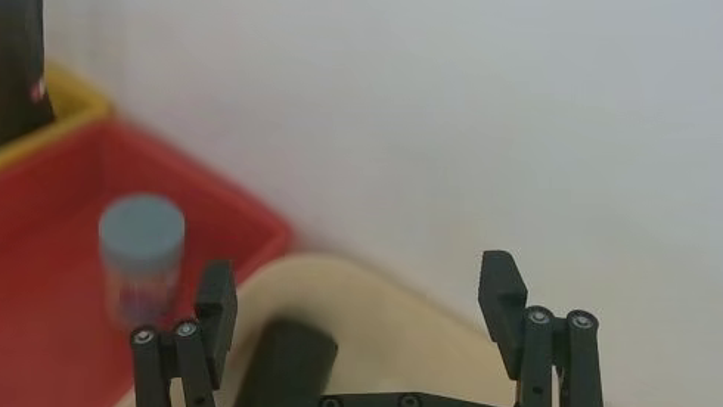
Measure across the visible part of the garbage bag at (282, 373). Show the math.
True size ≈ 4.7 cm
Edges: (250, 362), (324, 388)
Size in pixels = √((324 - 250)² + (388 - 362)²) = 78 px
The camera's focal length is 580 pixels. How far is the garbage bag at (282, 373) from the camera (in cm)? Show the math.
Distance from the camera = focal length × true size / size in pixels = 580 × 4.7 / 78 = 34.9 cm
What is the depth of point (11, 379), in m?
0.33
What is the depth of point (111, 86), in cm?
43.9
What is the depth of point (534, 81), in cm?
27.2
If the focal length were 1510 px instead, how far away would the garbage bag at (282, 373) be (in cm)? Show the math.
Distance from the camera = focal length × true size / size in pixels = 1510 × 4.7 / 78 = 91.0 cm
